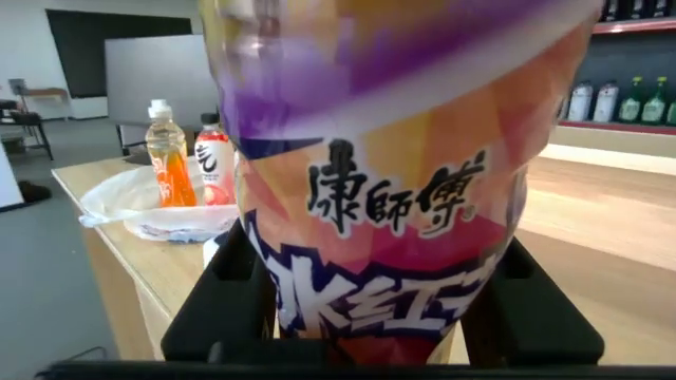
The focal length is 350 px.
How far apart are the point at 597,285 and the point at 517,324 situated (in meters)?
0.475

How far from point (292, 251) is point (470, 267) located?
34mm

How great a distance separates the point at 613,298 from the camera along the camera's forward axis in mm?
412

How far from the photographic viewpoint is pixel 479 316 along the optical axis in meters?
0.084

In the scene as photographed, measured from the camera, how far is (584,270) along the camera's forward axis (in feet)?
1.520

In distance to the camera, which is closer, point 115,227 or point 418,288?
point 418,288

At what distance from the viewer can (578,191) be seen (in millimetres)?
490

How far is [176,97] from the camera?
3.411 feet

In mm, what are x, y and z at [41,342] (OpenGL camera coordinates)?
(-1411, -722, -1657)

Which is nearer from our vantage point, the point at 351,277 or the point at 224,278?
the point at 351,277

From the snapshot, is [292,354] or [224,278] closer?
[292,354]

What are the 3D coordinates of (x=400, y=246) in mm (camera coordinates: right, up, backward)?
(11, -10, -61)

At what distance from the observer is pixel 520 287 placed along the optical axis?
0.261 ft

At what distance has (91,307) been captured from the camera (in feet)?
6.003

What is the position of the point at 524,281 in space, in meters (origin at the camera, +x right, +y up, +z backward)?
(0.044, -0.021, -0.081)

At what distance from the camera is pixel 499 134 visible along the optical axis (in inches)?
2.09

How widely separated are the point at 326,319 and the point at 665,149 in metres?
0.506

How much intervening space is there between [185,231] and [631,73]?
1.990 m

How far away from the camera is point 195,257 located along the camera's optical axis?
539 millimetres

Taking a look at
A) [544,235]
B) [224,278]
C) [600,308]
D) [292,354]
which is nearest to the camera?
[292,354]

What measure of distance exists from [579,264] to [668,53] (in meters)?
1.620

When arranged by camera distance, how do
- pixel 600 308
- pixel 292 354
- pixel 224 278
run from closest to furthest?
1. pixel 292 354
2. pixel 224 278
3. pixel 600 308

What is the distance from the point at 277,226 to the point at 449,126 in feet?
0.113
